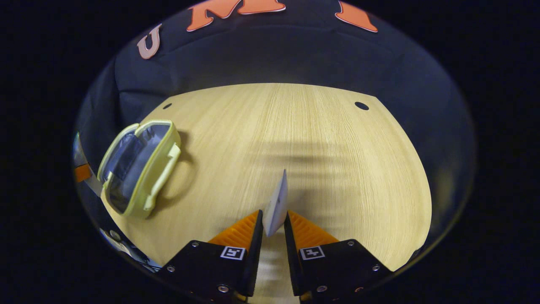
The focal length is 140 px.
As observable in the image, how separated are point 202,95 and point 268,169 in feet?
1.704

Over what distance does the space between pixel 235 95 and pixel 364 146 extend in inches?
18.20

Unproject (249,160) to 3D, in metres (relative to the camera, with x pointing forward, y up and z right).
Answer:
(0.268, -0.011, -0.041)

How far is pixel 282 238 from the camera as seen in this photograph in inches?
6.42

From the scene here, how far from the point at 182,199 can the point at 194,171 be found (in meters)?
0.075

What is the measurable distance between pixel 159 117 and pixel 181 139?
0.325 metres

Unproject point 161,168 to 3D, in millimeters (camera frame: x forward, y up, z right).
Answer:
(217, -29, -229)

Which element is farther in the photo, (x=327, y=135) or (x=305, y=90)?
(x=305, y=90)

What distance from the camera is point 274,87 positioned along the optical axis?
0.476 m

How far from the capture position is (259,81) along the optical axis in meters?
0.490

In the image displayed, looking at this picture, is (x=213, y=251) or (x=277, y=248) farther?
(x=277, y=248)

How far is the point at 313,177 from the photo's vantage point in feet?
0.776

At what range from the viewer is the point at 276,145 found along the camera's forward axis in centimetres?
28.8

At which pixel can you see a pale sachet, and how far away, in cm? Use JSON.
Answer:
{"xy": [277, 204], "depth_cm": 11.7}

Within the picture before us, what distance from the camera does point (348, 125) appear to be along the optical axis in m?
0.320

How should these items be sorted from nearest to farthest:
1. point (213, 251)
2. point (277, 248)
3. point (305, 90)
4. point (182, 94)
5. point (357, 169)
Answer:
1. point (213, 251)
2. point (277, 248)
3. point (357, 169)
4. point (305, 90)
5. point (182, 94)

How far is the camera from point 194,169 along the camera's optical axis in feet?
0.858

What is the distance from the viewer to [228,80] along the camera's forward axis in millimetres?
494
